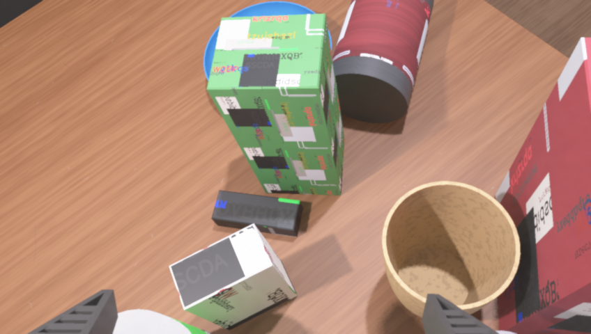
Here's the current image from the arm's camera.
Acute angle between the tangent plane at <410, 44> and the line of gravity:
38 deg
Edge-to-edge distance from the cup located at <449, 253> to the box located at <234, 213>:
7.0 cm
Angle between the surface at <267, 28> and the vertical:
90 deg
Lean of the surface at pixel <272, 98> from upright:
0 deg
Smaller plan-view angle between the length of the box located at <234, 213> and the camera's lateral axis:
11 deg
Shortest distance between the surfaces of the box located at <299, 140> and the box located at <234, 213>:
0.8 cm
